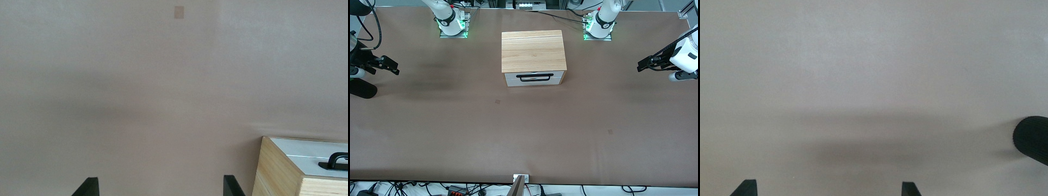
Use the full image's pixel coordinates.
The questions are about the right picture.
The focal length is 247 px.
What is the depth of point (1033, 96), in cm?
55.0
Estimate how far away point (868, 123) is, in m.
0.556
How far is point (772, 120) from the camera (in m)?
0.556
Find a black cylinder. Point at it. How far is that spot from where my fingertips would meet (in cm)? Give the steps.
Where the fingertips would meet: pixel (831, 186), depth: about 16.4 cm
Black cylinder: pixel (1032, 140), depth: about 50.5 cm
Forward = object depth - fingertip depth = 50.5 - 16.4 = 34.1 cm
Right of the fingertips: about 39.3 cm
Down from the fingertips: about 3.0 cm
Distance = sqrt(forward^2 + right^2 + down^2) = sqrt(34.1^2 + 39.3^2 + 3.0^2) = 52.1 cm
